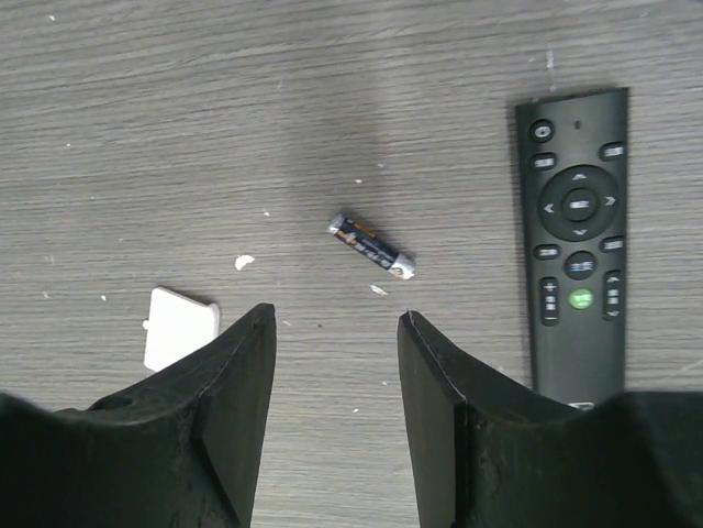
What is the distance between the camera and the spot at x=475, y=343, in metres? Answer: Relative to the camera, the spot at x=475, y=343 sits at a depth of 0.225 metres.
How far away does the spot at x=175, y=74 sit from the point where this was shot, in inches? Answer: The distance between the lens and the spot at x=175, y=74 is 7.9 inches.
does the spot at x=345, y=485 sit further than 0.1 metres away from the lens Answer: Yes
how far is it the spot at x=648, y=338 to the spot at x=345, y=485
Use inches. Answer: The distance of the spot at x=648, y=338 from the spot at x=345, y=485 is about 6.8 inches.
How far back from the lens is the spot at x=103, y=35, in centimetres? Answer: The camera sees the spot at x=103, y=35 at a depth of 19.9 centimetres.
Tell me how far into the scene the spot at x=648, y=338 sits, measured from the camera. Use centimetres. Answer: The distance from the camera to the spot at x=648, y=338 is 21.1 centimetres.
